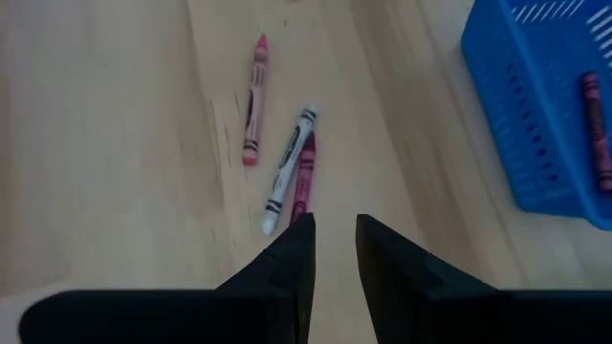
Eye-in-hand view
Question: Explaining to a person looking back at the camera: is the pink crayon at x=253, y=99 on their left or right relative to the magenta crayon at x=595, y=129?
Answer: Right

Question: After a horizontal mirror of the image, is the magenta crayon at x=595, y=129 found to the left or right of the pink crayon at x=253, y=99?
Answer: Left

